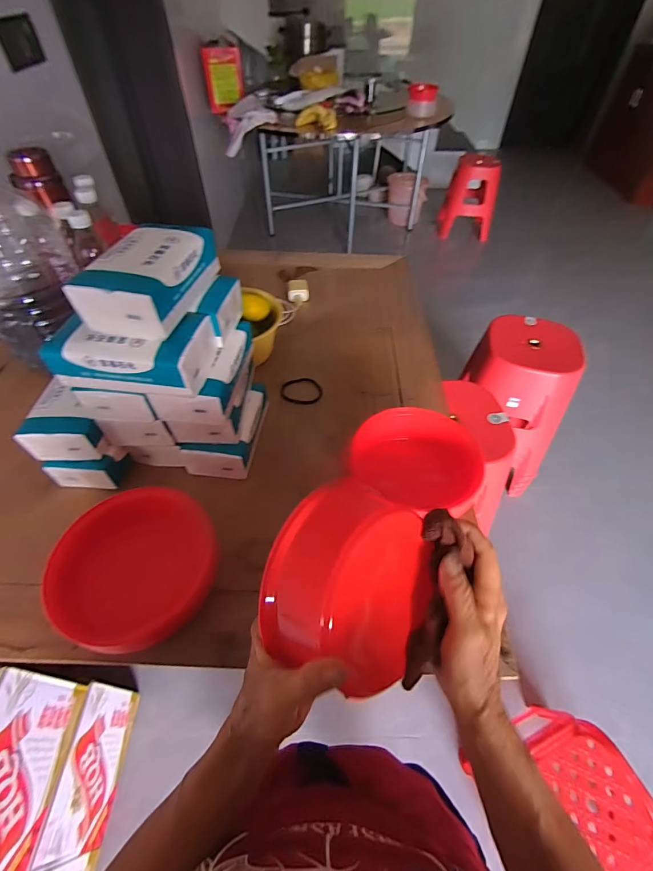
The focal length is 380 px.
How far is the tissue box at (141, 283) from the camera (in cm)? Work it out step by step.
Edge pixels: (64, 286), (210, 285)
Actual size ≈ 16.5 cm
Size in pixels = sqrt((210 - 64)^2 + (286 - 285)^2) = 146 px
Depth = focal length * actual size / size in pixels = 380 * 16.5 / 146 = 42.9 cm
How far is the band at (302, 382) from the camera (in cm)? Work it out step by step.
Edge pixels: (280, 391), (322, 391)
Actual size ≈ 7.8 cm
Size in pixels = 322 - 280 = 42 px
Depth = focal length * actual size / size in pixels = 380 * 7.8 / 42 = 70.6 cm
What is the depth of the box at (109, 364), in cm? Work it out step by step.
Edge pixels: (40, 354), (215, 354)
Actual size ≈ 20.4 cm
Size in pixels = 215 - 40 = 175 px
Depth = focal length * actual size / size in pixels = 380 * 20.4 / 175 = 44.3 cm
